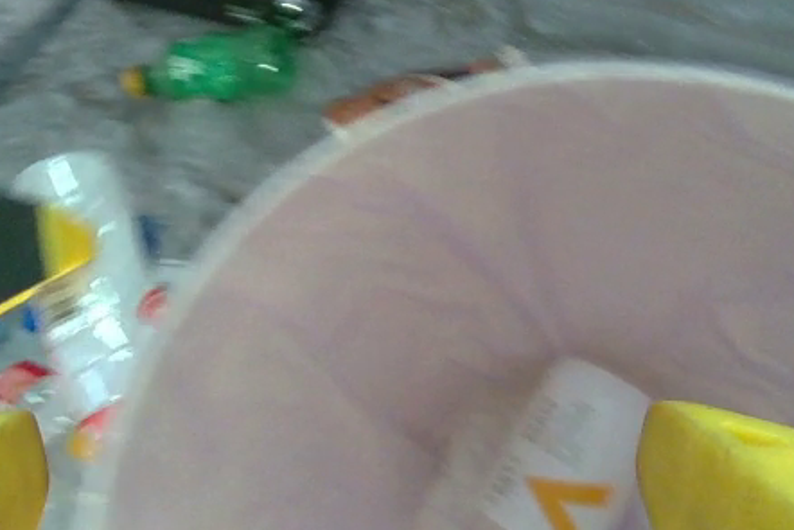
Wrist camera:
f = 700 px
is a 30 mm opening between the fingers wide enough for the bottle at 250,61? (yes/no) No.
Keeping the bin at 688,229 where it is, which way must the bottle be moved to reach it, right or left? Right.
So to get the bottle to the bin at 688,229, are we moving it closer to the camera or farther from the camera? Closer.
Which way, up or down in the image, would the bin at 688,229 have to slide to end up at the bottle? Up.
